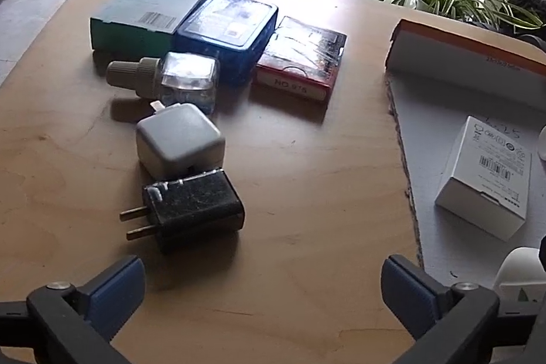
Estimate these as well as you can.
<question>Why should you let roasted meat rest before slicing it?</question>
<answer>Resting helps the meat hold on to its juices when it is cut.</answer>
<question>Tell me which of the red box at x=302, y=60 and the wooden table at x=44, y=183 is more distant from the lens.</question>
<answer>The farther one is the red box.</answer>
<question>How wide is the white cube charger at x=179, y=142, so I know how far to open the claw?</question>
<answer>Probably around 1.8 inches.</answer>
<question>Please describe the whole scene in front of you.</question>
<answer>I see a wooden table with a black plug adapter, a white cube-shaped charger, a small clear bottle and a few small boxes grouped on the left. On the right, a white box sits in an open cardboard piece with a grey inside, and there are green leaves at the top right. My two gripper fingers show at the bottom.</answer>
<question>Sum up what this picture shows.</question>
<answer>It shows chargers, a small bottle and several boxes on a wooden table, seen from above a gripper.</answer>
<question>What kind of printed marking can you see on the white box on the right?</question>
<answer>It has a barcode along with some small printed text and symbols.</answer>
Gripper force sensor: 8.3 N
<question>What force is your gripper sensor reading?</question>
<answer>8.3 N</answer>
